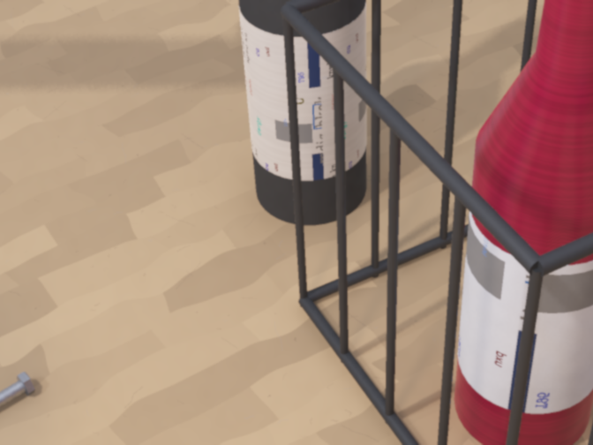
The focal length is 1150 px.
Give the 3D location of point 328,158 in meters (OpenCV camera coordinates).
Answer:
(0.020, -0.040, 0.725)

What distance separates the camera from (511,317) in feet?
1.812

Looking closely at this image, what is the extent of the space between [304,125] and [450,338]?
222 millimetres

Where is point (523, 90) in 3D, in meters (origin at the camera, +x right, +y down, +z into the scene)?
(0.097, -0.056, 0.492)

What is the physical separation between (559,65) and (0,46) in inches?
22.76

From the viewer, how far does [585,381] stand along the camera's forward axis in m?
0.590

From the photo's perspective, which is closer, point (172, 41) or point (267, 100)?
point (267, 100)

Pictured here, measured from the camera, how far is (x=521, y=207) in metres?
0.504

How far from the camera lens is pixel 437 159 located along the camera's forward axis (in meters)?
0.472

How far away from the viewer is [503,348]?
22.43 inches

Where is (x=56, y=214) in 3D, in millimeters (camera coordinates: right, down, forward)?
(-164, -6, 781)

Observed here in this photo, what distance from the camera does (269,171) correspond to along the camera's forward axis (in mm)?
743

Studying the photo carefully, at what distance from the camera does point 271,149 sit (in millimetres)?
727

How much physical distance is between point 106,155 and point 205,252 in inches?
5.01

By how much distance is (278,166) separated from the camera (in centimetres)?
73.3

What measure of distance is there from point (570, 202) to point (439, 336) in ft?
0.693

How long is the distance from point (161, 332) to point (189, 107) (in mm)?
221

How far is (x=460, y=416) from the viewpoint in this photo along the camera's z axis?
641 mm

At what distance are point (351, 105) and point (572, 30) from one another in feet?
0.849
